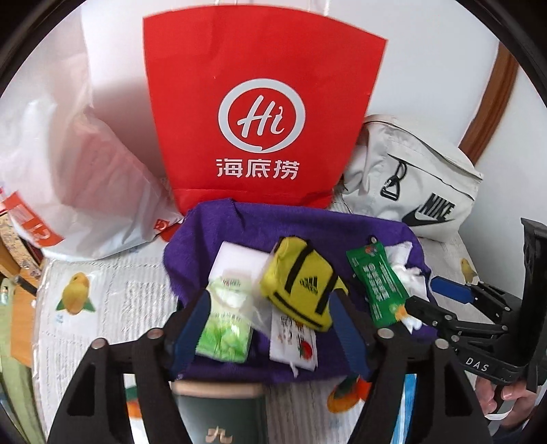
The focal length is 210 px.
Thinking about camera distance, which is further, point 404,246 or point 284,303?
point 404,246

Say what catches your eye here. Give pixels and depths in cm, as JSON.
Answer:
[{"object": "red paper bag", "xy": [263, 113], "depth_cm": 17.7}, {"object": "green tissue pack", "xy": [226, 324], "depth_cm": 18.9}, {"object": "yellow pouch", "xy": [301, 294], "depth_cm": 21.2}, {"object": "purple towel", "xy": [308, 229], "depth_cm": 29.8}, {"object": "strawberry packet", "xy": [294, 342], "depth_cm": 18.1}]

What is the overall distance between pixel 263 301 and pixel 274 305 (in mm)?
12

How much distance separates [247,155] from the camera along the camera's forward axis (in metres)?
0.219

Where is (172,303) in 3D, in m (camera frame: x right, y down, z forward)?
(-0.116, 0.078, 0.223)

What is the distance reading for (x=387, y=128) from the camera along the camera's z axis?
0.246 meters

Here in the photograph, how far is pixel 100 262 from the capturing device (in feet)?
0.749

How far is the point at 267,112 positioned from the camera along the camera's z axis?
176mm

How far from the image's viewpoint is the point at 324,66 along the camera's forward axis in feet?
0.455

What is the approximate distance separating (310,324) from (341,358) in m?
0.063

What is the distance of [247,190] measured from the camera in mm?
265

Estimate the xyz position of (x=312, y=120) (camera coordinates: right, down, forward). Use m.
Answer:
(0.043, -0.119, 0.187)

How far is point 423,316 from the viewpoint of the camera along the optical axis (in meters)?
0.137

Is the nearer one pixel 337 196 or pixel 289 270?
pixel 289 270

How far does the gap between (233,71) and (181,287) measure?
0.212m

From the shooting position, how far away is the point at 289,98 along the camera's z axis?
166mm

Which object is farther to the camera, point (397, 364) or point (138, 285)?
point (138, 285)

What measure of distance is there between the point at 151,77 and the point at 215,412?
294mm
